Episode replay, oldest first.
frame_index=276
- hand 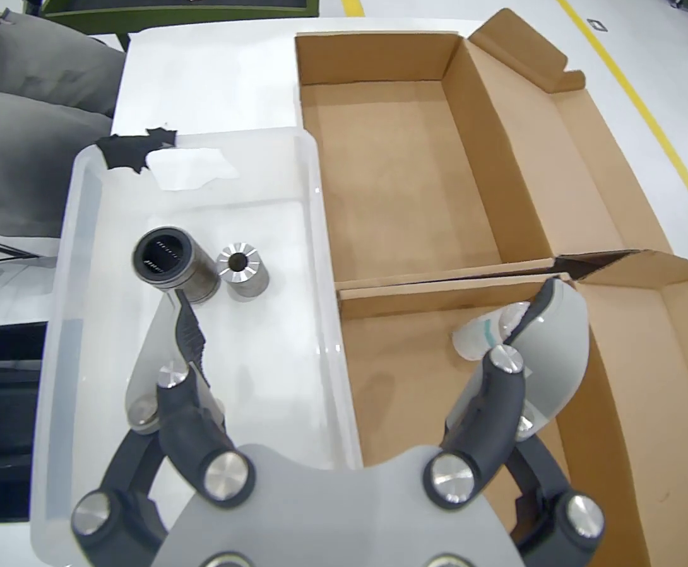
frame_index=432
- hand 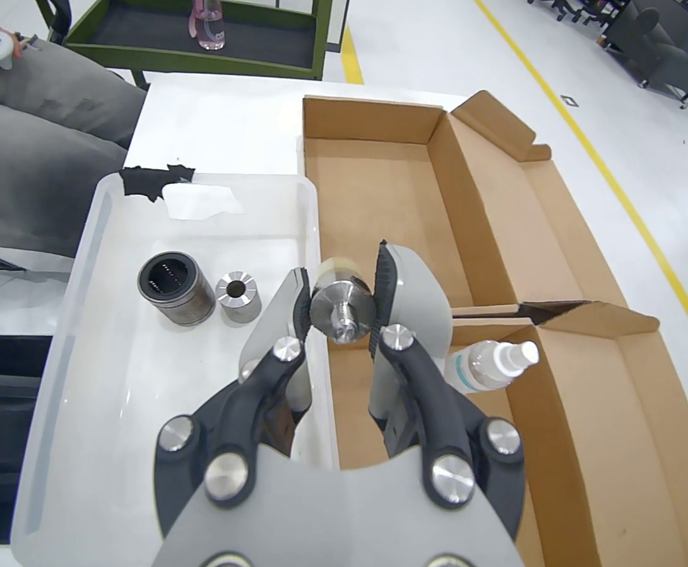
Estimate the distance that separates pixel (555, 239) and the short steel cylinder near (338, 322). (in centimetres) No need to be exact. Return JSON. {"estimate_cm": 50}
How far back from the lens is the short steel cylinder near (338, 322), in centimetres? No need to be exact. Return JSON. {"estimate_cm": 11}
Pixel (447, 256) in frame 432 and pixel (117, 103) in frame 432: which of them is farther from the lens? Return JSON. {"estimate": "pixel (117, 103) in frame 432"}
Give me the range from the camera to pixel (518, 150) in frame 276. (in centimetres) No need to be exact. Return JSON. {"estimate_cm": 31}
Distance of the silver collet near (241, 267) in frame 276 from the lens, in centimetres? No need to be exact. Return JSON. {"estimate_cm": 28}
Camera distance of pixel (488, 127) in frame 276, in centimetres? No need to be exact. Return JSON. {"estimate_cm": 33}
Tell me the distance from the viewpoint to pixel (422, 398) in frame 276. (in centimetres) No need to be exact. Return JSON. {"estimate_cm": 29}
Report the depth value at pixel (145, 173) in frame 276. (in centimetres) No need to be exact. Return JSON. {"estimate_cm": 27}
